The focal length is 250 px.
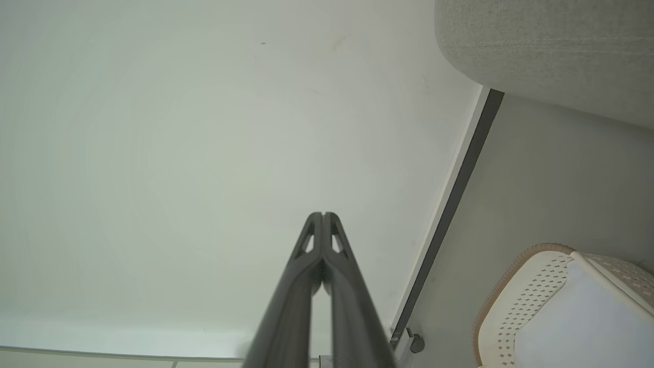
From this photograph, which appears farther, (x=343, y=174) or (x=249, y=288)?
(x=249, y=288)

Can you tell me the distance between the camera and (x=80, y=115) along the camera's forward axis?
57.1 centimetres

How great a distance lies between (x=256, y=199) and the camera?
28.57 inches

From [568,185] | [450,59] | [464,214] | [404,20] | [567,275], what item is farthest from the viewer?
[464,214]

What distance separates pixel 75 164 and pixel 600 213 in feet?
3.801

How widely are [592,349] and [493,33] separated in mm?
472

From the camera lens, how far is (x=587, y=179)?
1.375 feet

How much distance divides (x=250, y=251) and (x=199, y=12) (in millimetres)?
644

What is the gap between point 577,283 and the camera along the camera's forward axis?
1.254 feet

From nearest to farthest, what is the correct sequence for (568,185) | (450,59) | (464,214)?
1. (450,59)
2. (568,185)
3. (464,214)

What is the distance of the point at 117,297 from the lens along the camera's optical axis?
0.898 meters

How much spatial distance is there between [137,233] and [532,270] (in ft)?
3.252

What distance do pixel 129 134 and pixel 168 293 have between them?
0.587 m

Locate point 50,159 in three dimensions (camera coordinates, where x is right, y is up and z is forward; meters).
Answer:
(-0.726, 0.117, 0.616)

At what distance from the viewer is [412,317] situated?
1032mm

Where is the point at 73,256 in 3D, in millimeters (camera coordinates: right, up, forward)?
(-838, -175, 788)

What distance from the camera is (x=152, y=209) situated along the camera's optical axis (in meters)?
0.720

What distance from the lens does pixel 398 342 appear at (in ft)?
3.505

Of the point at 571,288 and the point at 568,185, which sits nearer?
the point at 571,288

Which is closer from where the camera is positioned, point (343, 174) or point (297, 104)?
point (297, 104)

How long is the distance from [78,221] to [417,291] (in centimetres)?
116.6

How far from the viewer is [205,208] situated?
2.398 feet

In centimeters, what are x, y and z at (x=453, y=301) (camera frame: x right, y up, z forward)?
(40.1, -30.8, 77.6)
